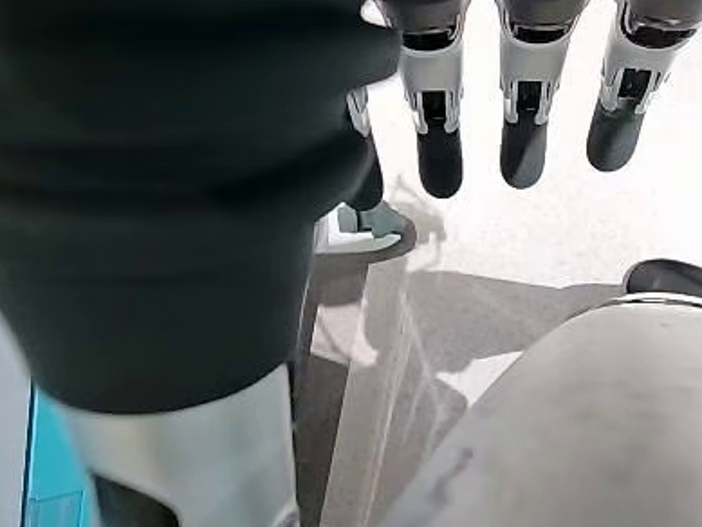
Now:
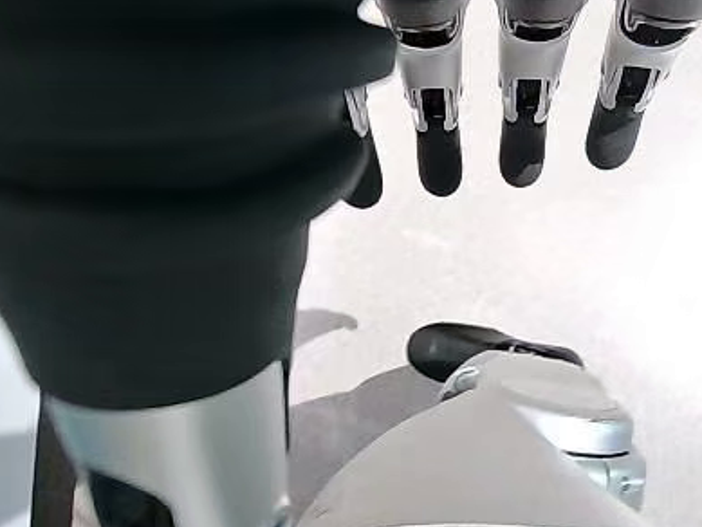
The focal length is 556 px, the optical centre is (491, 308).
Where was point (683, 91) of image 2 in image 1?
out of view
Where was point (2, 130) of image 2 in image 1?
on the gripper
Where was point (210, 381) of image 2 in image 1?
on the gripper
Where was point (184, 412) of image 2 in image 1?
on the gripper
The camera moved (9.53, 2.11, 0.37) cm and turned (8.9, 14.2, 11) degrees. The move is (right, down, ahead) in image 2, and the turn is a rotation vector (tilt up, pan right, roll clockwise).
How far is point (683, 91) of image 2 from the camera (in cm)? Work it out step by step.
In image 1: out of view, so can't triangulate
Depth by eye ≈ 68.3 cm
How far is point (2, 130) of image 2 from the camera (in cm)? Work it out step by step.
In image 1: it moves with the camera, so can't triangulate
Depth by eye ≈ 4.3 cm
